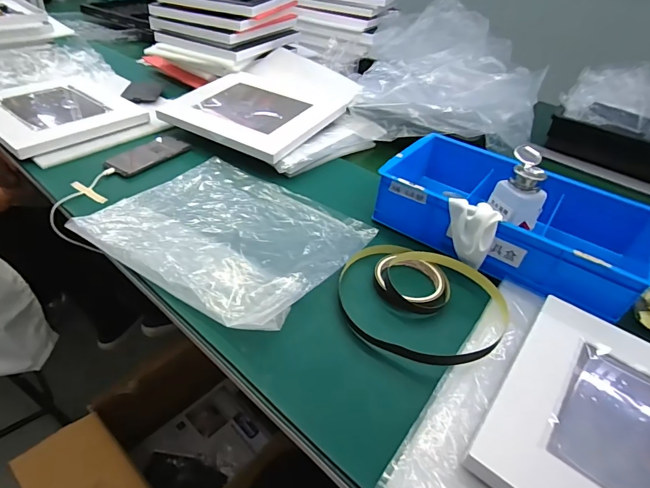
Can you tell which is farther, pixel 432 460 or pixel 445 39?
pixel 445 39

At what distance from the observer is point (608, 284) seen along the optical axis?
47.4 cm

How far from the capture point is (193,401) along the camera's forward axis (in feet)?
3.368

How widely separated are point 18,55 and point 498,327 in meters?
1.180

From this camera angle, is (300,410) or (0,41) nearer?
(300,410)

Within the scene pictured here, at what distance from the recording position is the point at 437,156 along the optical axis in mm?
721

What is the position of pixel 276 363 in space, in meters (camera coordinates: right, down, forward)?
(-0.053, 0.127, 0.417)

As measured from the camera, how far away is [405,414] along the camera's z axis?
37.3 centimetres

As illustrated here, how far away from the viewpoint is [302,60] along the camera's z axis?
0.945 m

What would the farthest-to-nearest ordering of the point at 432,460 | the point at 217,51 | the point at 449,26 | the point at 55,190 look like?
the point at 449,26
the point at 217,51
the point at 55,190
the point at 432,460

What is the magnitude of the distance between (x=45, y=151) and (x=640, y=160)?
1.255 meters

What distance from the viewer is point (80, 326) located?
1.251 metres

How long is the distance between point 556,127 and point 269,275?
100.9cm

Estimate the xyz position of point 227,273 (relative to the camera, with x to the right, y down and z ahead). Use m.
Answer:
(-0.124, 0.037, 0.494)

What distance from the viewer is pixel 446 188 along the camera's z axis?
703mm

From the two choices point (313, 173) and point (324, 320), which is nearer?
point (324, 320)

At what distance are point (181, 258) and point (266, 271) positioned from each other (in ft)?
0.364

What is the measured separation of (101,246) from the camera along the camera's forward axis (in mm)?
502

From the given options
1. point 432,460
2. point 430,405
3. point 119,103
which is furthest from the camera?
point 119,103

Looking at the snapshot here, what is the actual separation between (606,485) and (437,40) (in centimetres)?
109.2

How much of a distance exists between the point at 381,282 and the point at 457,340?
0.112m

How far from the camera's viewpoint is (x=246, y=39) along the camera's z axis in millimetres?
896

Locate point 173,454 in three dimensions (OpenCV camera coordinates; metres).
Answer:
(-0.370, 0.512, 0.934)
